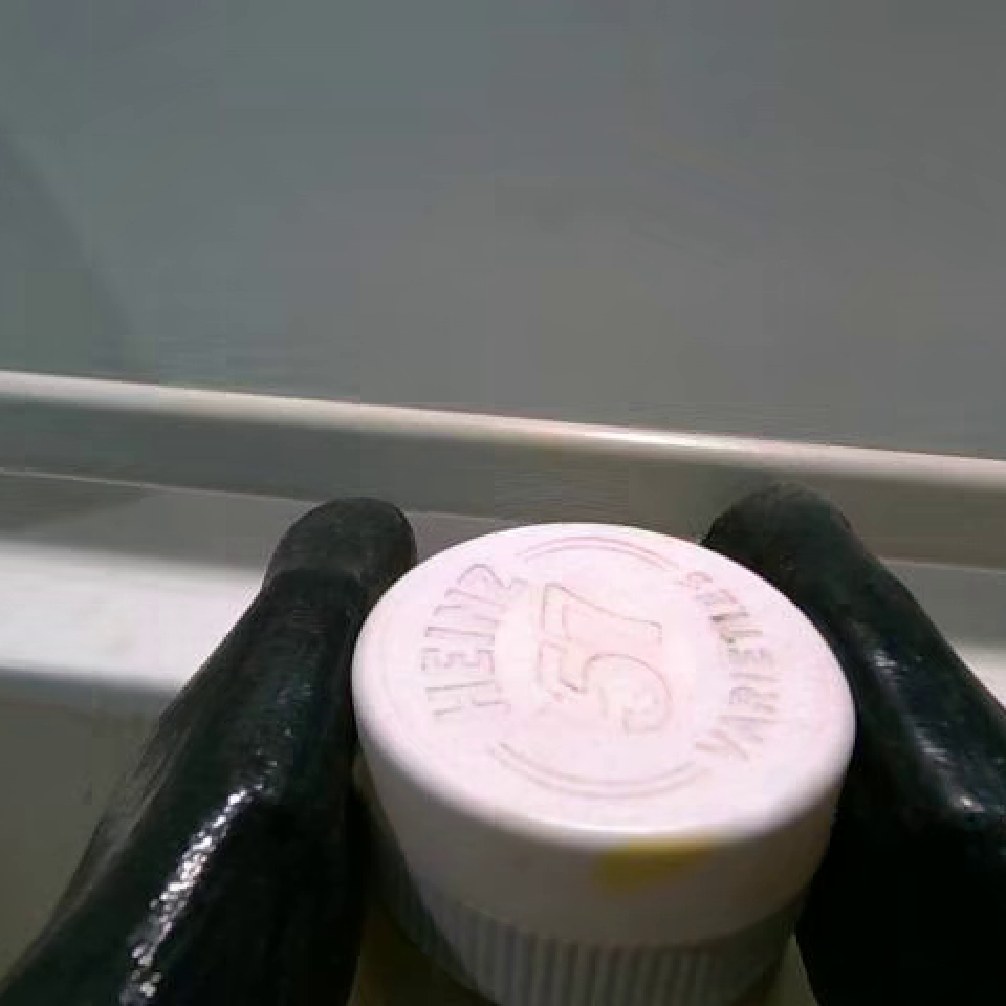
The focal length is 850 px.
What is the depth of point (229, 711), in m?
0.06
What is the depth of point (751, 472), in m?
0.09
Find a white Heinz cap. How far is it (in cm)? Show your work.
Location: (608, 722)
Endpoints: (365, 764), (845, 764)
Apparent size = 845 - 365 = 480 px
True size ≈ 3.4 cm
Distance from the camera = focal length · true size / apparent size = 850 · 3.4 / 480 = 6.0 cm
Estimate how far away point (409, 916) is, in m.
0.06
